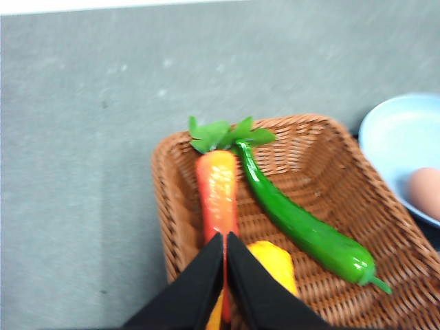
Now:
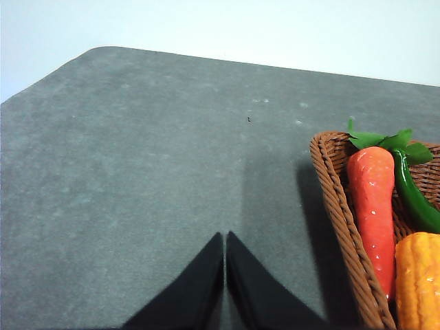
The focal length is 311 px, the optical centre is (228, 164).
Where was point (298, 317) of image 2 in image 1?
on the gripper
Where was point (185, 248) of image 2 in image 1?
[42, 317]
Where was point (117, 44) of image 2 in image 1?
out of view
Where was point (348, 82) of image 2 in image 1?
[217, 12]
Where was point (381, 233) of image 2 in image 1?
hidden
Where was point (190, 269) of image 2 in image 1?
on the gripper
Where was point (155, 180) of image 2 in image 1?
out of view
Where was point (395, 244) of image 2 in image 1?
hidden
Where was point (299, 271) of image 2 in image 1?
hidden
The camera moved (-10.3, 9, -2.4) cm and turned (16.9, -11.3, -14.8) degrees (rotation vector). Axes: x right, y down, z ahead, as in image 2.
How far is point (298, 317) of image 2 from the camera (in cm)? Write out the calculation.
In image 1: it moves with the camera, so can't triangulate
Depth ≈ 7.1 cm
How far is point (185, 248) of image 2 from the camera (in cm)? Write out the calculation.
In image 1: (42, 317)
Lens distortion: small
Without the rotation = (42, 317) rotated by (-16.9, 11.3, 14.8) degrees = (47, 372)
Disparity in x = 47 - 185 = -138 px
Pixels from centre = 47 - 228 = -181 px
Depth = (focal length * move right - pixels from centre * move ahead) / disparity = (311 * (-10.3) - (-181) * (-2.4)) / (-138) = (-3203.3 - 434.4) / (-138) = -3637.7 / (-138) = 26.4 cm
